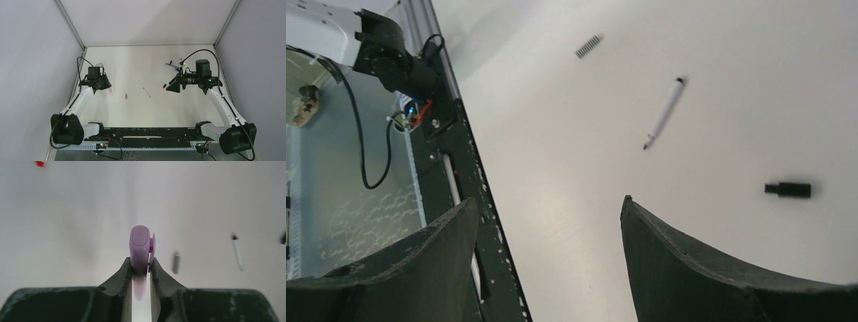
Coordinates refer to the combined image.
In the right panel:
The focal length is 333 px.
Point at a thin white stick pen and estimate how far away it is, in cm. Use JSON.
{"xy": [664, 114], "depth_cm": 36.6}
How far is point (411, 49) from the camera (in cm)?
66.2
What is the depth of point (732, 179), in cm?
31.9
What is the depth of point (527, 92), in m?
0.48
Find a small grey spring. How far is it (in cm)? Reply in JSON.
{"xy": [588, 46], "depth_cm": 44.4}
